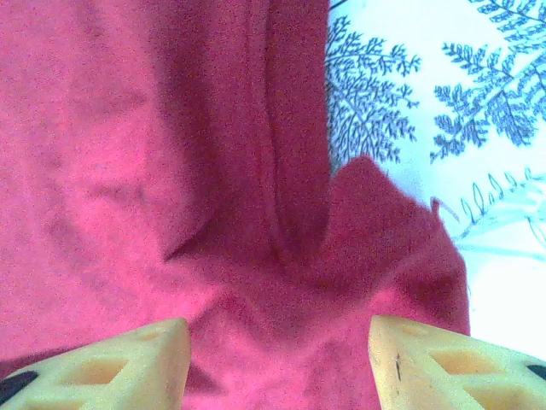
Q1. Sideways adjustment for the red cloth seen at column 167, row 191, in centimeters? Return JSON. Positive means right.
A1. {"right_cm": -4.1}

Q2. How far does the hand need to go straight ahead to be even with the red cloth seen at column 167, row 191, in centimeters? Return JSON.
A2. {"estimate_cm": 4.4}

